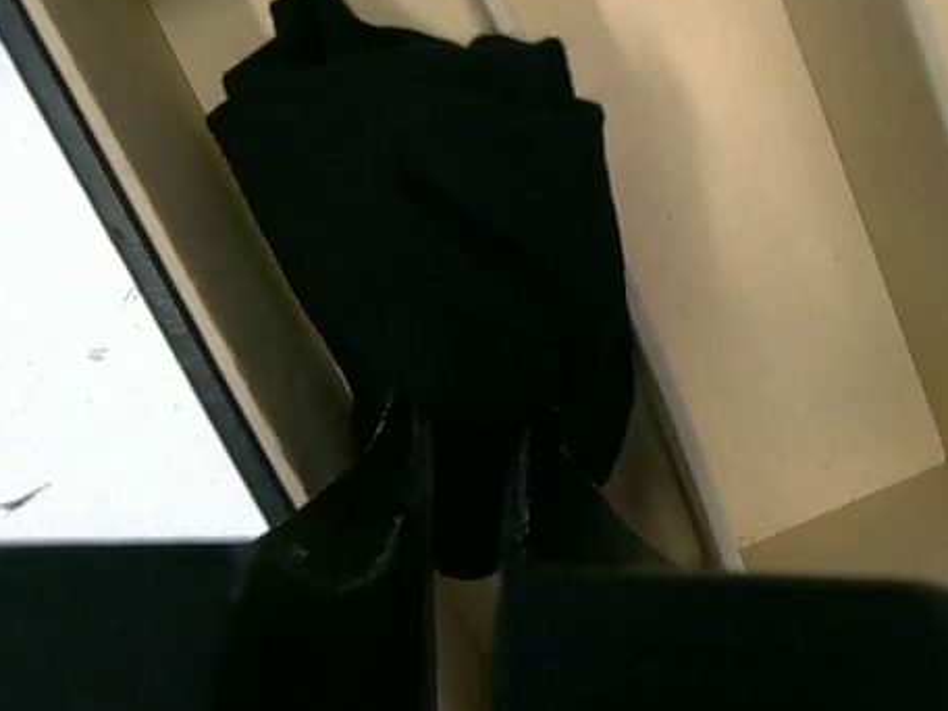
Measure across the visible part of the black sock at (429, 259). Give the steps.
Real span ≈ 5.6 cm
Opposite edges: (313, 322), (606, 165)
Span in pixels = sqrt((606 - 313)^2 + (322 - 165)^2) = 332 px
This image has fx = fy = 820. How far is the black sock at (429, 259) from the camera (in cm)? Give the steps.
Depth = focal length * real span / span in pixels = 820 * 5.6 / 332 = 13.8 cm
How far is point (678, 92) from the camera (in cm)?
16.3
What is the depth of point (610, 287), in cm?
13.6
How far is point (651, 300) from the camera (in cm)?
17.2
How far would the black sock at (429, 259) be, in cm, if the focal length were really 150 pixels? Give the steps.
Depth = focal length * real span / span in pixels = 150 * 5.6 / 332 = 2.5 cm
